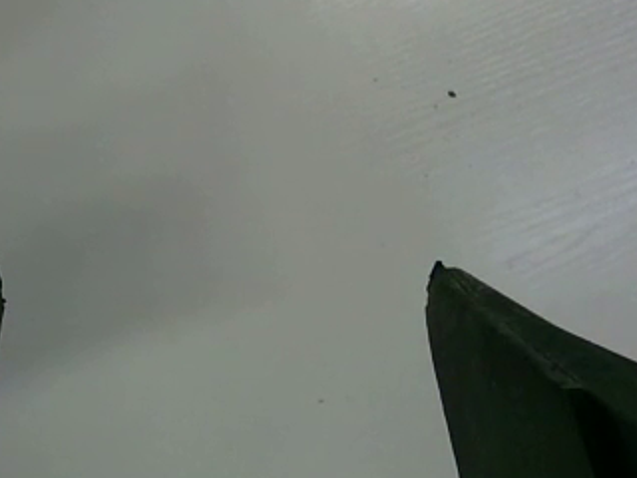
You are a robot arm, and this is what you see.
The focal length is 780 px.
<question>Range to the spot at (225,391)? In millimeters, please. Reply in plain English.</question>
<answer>The spot at (225,391) lies at roughly 329 mm from the camera.</answer>
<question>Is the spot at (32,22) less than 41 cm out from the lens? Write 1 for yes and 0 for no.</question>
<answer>1</answer>
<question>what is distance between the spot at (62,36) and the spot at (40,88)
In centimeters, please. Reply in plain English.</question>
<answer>The actual distance between the spot at (62,36) and the spot at (40,88) is close to 2 cm.</answer>
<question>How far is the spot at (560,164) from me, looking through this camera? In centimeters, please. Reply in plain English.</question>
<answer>Along the camera's viewing axis, the spot at (560,164) is 31 cm out.</answer>
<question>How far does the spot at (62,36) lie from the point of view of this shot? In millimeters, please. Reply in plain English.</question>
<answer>The camera is separated from the spot at (62,36) by 273 mm.</answer>
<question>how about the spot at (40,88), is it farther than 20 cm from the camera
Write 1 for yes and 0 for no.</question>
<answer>1</answer>
